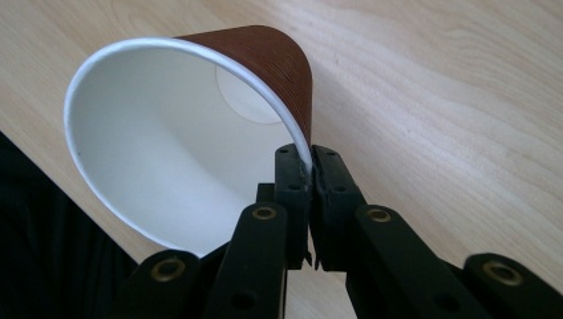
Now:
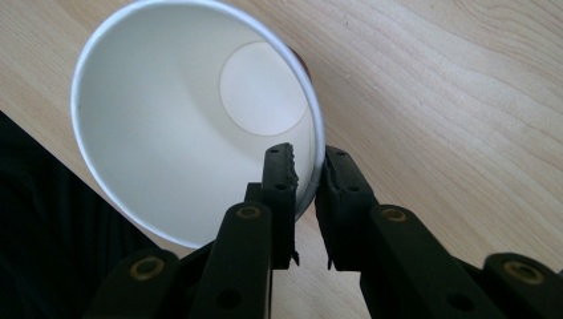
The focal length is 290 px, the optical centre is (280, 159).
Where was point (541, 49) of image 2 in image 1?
[510, 83]
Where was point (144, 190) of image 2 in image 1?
[144, 207]
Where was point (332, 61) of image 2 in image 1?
[325, 94]
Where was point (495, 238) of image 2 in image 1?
hidden
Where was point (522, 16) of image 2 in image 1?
[490, 55]
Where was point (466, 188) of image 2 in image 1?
[460, 211]
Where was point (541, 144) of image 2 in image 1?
[525, 167]
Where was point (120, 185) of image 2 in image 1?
[121, 200]
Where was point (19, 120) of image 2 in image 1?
[25, 150]
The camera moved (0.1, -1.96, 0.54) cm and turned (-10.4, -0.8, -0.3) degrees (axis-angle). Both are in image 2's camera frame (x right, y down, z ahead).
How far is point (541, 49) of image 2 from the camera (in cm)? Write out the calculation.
Match in image 1: (510, 83)
Lens distortion: small
Corrected for the turn = (510, 83) rotated by (10.4, 0.8, 0.3) degrees = (533, 23)
Parallax in y = 23 − 49 = -26 px
Pixels from centre = 23 − 159 = -136 px
Depth = (focal length × move down − pixels from centre × move ahead) / parallax = (290 × (-1.96) − (-136) × 0.54) / (-26) = (-568.4 − (-73.44)) / (-26) = -494.96 / (-26) = 19.0 cm
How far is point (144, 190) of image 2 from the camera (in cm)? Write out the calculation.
Match in image 1: (144, 207)
Lens distortion: small
Corrected for the turn = (144, 207) rotated by (10.4, 0.8, 0.3) degrees = (151, 153)
Parallax in y = 153 − 190 = -37 px
Pixels from centre = 153 − 159 = -6 px
Depth = (focal length × move down − pixels from centre × move ahead) / parallax = (290 × (-1.96) − (-6) × 0.54) / (-37) = (-568.4 − (-3.24)) / (-37) = -565.16 / (-37) = 15.3 cm
